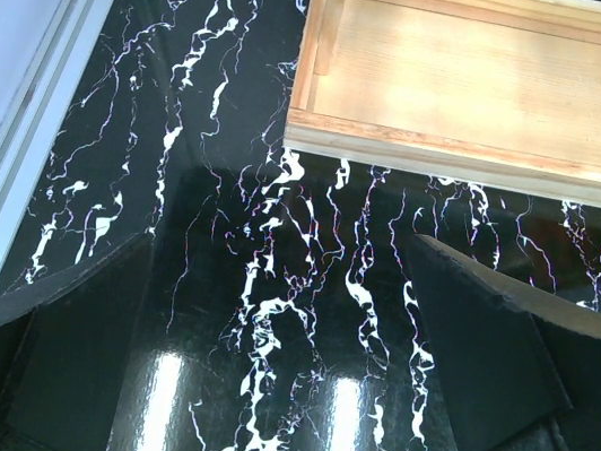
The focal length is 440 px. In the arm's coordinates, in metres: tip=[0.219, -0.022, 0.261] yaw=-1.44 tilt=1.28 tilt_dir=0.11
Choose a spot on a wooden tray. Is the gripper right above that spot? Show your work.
Wooden tray: at (434, 72)
Spot straight below the gripper: (262, 330)
Gap right in the picture ≈ 0.186 m
Gap up in the picture ≈ 0.283 m
Picture right, in the arm's axes = (cos(yaw), sin(yaw)) = (cos(-1.44), sin(-1.44)) = (0.130, -0.991)
Picture up, in the arm's axes = (-sin(yaw), cos(yaw)) = (0.991, 0.130)
Move = gap right · picture right + gap up · picture up = 0.186 · (0.130, -0.991) + 0.283 · (0.991, 0.130) = (0.305, -0.148) m
New position = tip + move = (0.219, -0.022) + (0.305, -0.148) = (0.524, -0.170) m
Length of the move = √(0.305² + (-0.148)²) = 0.339 m
Lined up (within 0.02 m)? 0.339 ≥ 0.02, so no
